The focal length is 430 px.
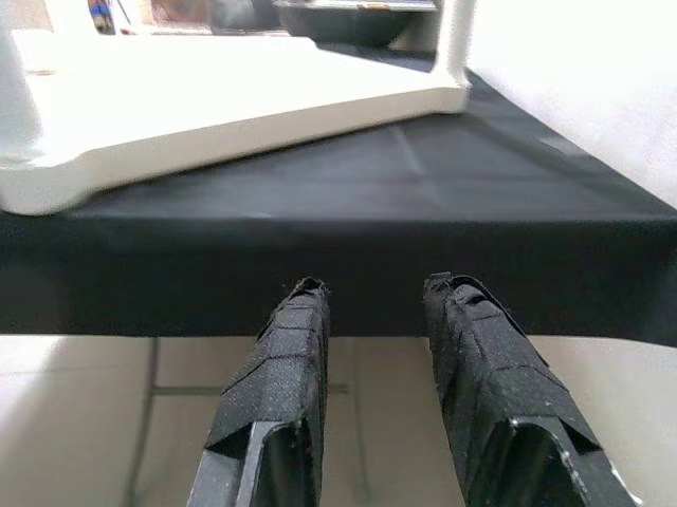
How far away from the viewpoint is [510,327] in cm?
7.4

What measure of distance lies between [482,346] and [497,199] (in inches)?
11.09

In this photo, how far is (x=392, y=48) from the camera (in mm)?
879

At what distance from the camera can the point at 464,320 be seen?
3.04 inches

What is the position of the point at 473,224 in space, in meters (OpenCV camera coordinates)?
(0.095, -0.019, 0.302)

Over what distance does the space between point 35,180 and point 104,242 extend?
0.197 ft

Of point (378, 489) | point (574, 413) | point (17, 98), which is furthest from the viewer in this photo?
point (378, 489)

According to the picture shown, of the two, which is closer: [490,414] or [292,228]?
[490,414]

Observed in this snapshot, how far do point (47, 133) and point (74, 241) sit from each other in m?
0.079

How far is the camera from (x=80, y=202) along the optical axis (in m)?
0.315

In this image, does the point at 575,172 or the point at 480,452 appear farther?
the point at 575,172

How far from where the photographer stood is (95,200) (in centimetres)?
31.9

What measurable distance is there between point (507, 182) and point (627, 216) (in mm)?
91

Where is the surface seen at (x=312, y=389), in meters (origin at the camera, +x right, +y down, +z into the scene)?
(-0.004, 0.022, 0.065)

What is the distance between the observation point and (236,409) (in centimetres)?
6.2

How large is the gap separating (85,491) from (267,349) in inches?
38.18

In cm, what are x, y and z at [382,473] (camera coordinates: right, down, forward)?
(7.9, 43.1, 80.8)

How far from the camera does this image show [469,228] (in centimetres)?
30.3

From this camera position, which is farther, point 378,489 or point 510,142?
point 378,489

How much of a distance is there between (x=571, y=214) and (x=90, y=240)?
0.359 m

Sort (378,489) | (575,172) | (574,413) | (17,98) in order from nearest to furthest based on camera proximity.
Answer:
(574,413) → (17,98) → (575,172) → (378,489)

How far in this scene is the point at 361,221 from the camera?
0.303 m

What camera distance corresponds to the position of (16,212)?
0.299 meters
